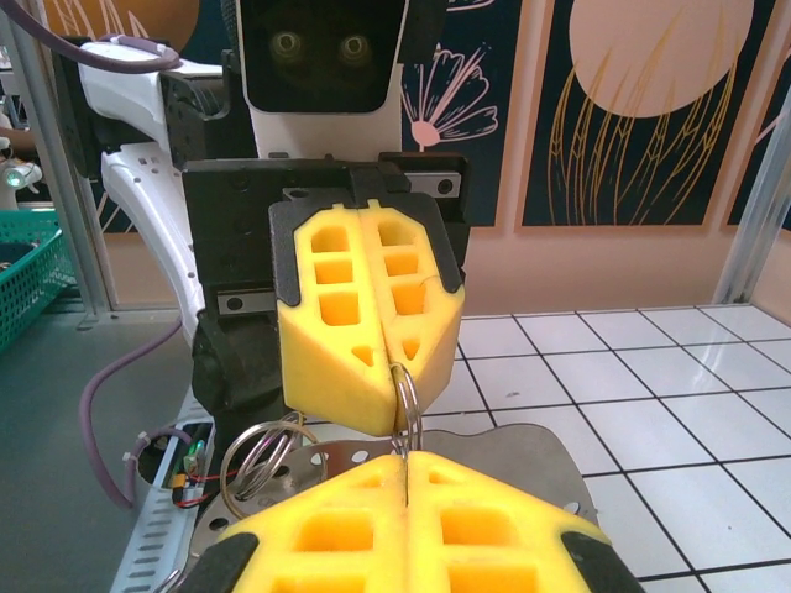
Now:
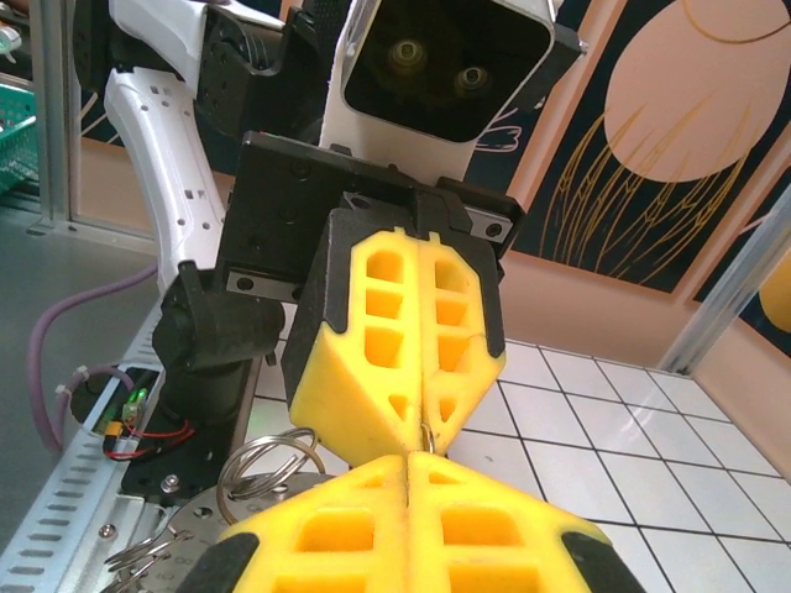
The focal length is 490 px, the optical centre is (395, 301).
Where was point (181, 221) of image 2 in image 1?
[190, 274]
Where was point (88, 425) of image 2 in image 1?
[157, 483]
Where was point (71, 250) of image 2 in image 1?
[116, 335]
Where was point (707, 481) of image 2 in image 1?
[787, 402]
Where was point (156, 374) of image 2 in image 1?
[210, 426]
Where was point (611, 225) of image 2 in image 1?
[616, 174]
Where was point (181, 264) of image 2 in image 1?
[199, 314]
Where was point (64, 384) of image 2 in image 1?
[129, 452]
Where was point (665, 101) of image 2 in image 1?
[632, 37]
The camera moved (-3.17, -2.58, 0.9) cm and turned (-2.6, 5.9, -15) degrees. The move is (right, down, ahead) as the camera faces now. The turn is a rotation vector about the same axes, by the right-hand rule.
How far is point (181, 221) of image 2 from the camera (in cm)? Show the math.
In image 1: (190, 274)
Lens distortion: small
With the camera's turn undone = (190, 274) rotated by (2.6, -5.9, 15) degrees = (145, 188)
Shift in x = 145 - 181 = -36 px
Pixels from centre = 145 - 395 = -250 px
Depth = (focal length · move right - pixels from centre · move ahead) / shift = (490 · (-3.17) - (-250) · 0.9) / (-36) = (-1553.3 - (-225)) / (-36) = -1328.3 / (-36) = 36.9 cm
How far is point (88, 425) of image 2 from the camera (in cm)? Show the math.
In image 1: (157, 483)
Lens distortion: small
With the camera's turn undone = (157, 483) rotated by (2.6, -5.9, 15) degrees = (56, 391)
Shift in y = 391 - 425 = -34 px
Pixels from centre = 391 - 301 = 90 px
Depth = (focal length · move down - pixels from centre · move ahead) / shift = (490 · (-2.58) - 90 · 0.9) / (-34) = (-1264.2 - 81) / (-34) = -1345.2 / (-34) = 39.6 cm
